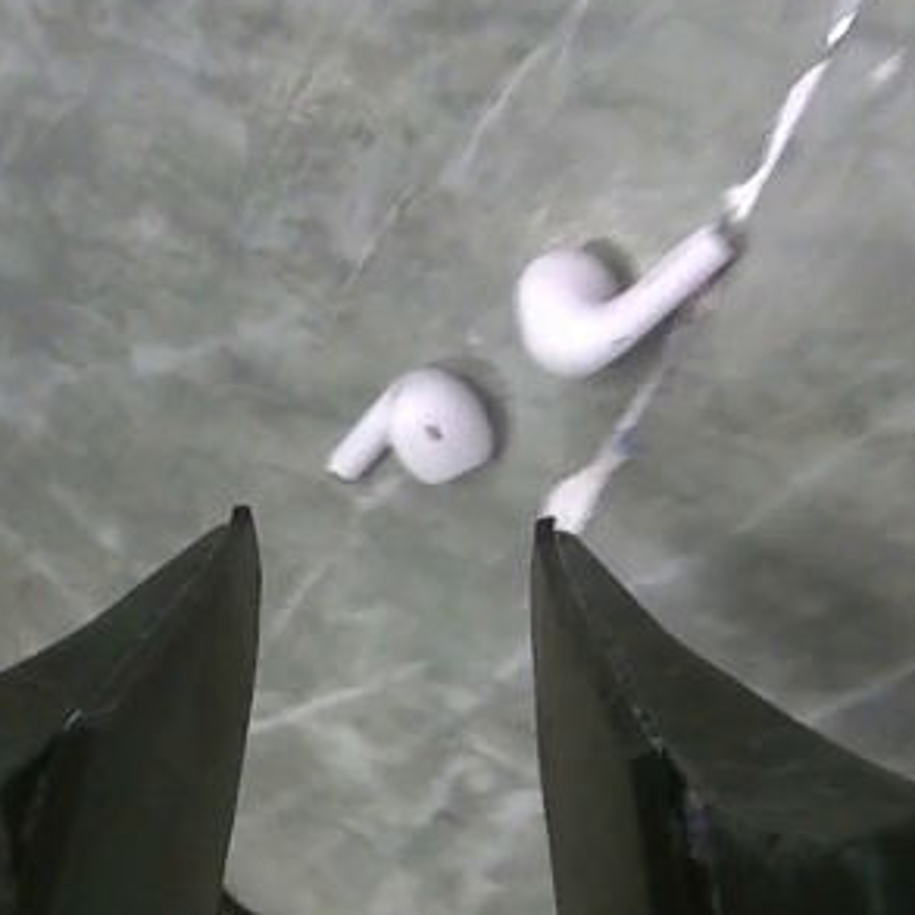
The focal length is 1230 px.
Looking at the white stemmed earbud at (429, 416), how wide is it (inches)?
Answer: It measures about 0.6in.
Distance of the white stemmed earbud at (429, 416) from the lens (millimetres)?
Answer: Its depth is about 191mm.
